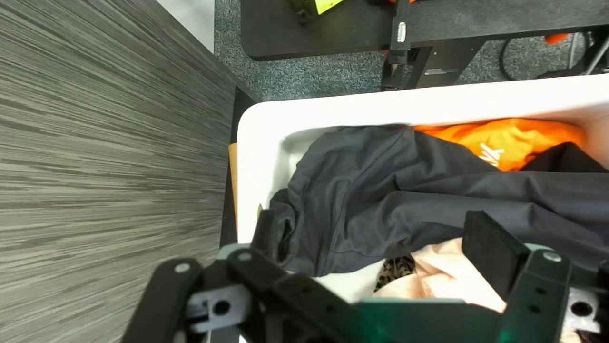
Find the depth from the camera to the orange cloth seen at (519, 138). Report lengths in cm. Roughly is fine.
38

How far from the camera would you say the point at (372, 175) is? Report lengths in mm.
384

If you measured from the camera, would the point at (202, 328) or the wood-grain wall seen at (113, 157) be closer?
point at (202, 328)

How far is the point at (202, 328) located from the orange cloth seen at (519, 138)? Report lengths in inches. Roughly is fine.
15

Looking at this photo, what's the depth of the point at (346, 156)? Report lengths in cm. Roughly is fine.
38

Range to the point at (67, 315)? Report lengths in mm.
455

